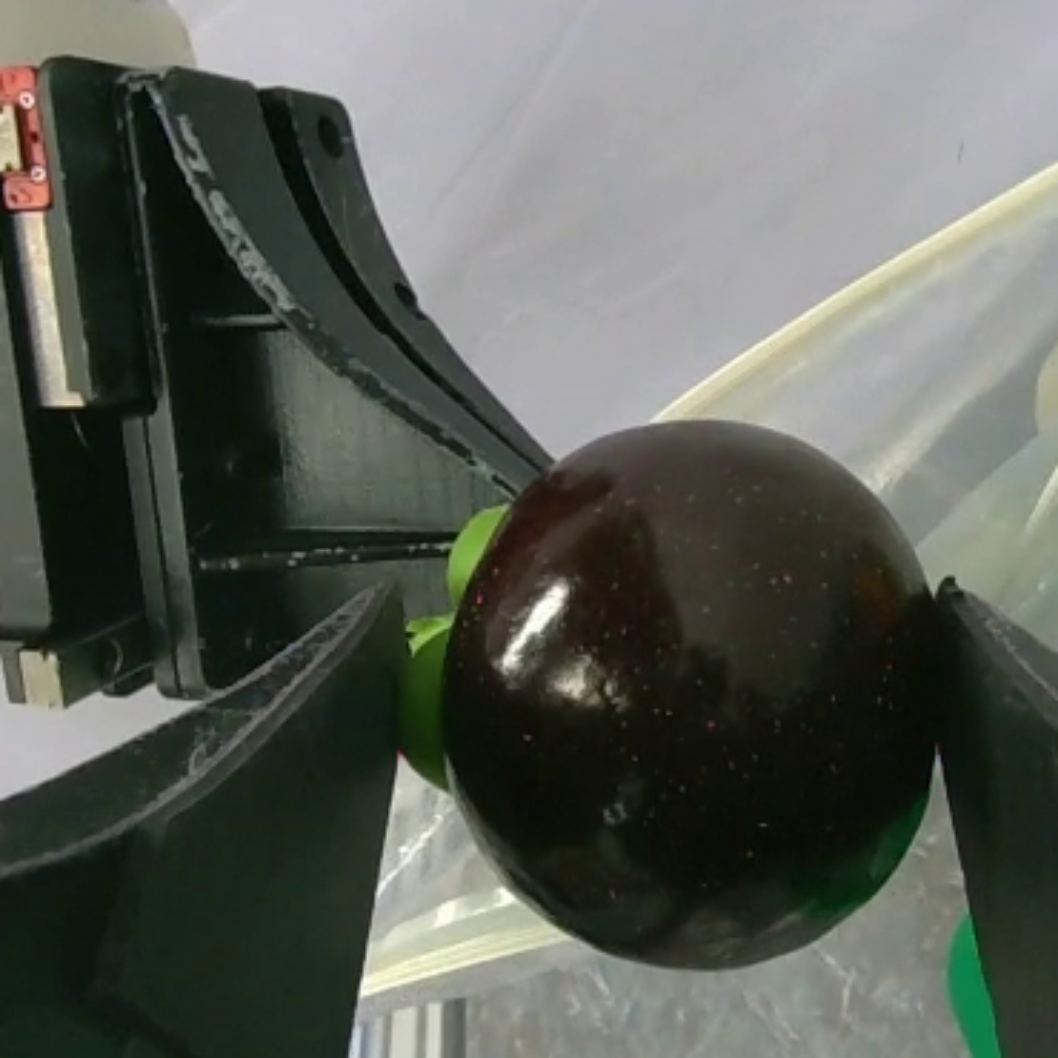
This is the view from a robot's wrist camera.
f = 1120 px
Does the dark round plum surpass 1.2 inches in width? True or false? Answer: True
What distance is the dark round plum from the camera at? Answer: Roughly 4.6 inches.
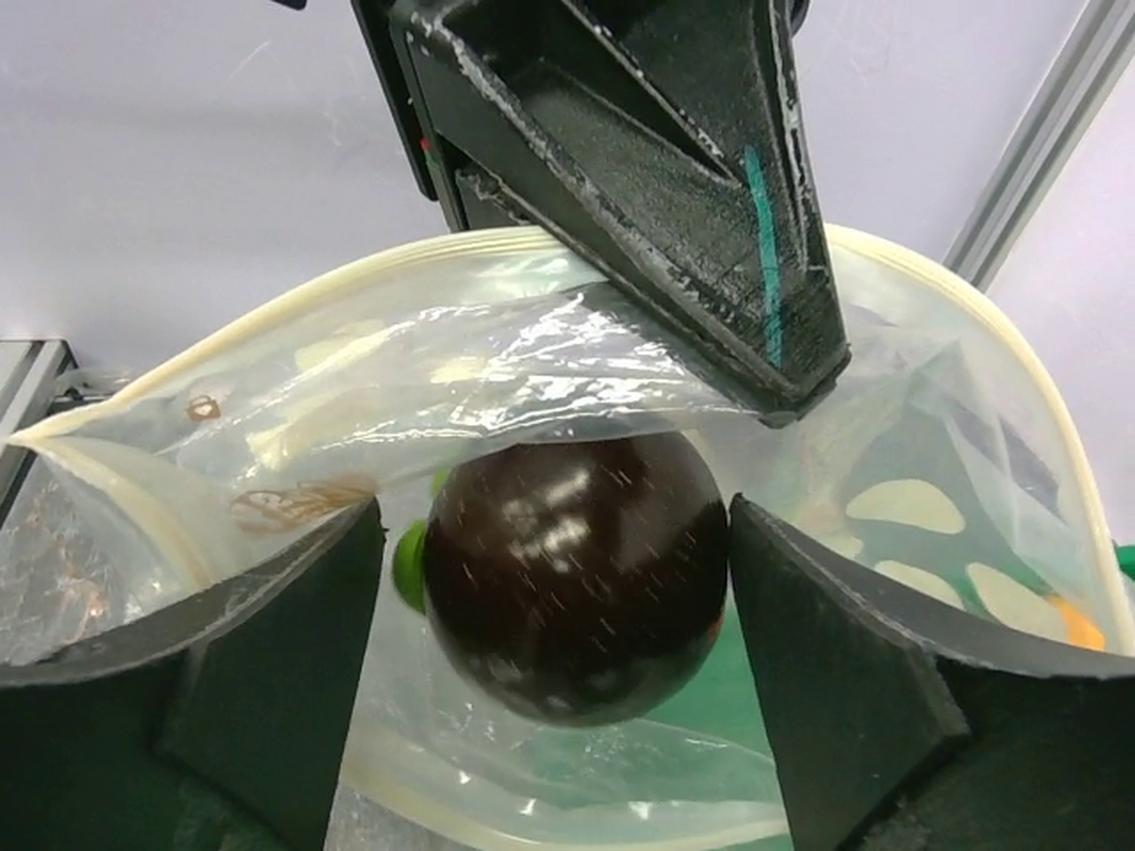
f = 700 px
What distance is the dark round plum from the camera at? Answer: Roughly 4.7 inches.
